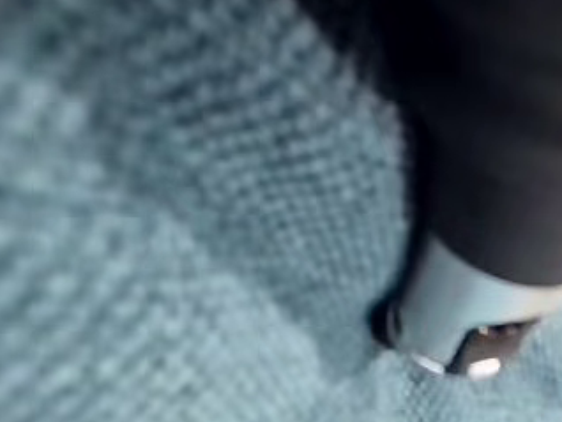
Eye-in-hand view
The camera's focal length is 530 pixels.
If I'm looking through this camera, how far away is point [529, 166]?

58 millimetres

Is point [398, 255] more than 70 millimetres from where the picture was taken? Yes or no?

Yes

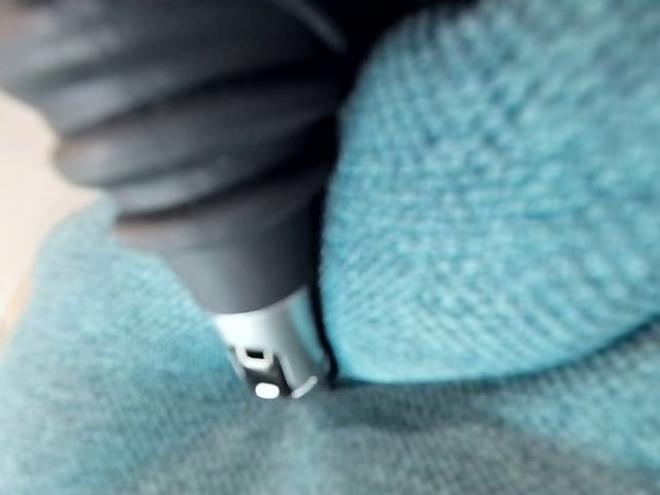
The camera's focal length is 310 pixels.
If I'm looking through this camera, how far away is point [194, 319]?

93 millimetres

Is point [353, 288] more than 200 millimetres from where the picture was taken? Yes or no?

No

